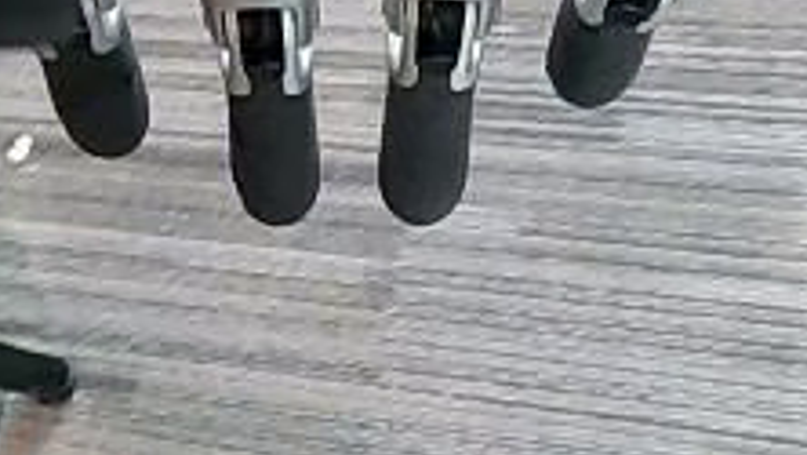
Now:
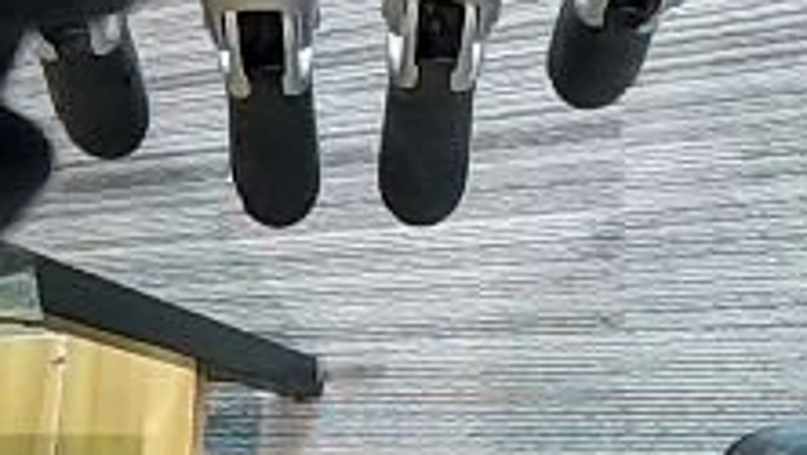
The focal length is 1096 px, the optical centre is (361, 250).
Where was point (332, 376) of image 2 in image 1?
[83, 383]
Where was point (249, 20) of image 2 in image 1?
on the gripper
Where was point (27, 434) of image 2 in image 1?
out of view
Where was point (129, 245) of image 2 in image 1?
out of view
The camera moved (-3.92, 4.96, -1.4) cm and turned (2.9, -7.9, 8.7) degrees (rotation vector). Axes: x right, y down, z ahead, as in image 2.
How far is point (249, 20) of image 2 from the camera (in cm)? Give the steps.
Match in image 1: it moves with the camera, so can't triangulate
Depth by eye ~ 12.9 cm
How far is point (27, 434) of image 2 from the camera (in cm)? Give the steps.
Match in image 1: out of view, so can't triangulate
Depth by eye ~ 58.2 cm
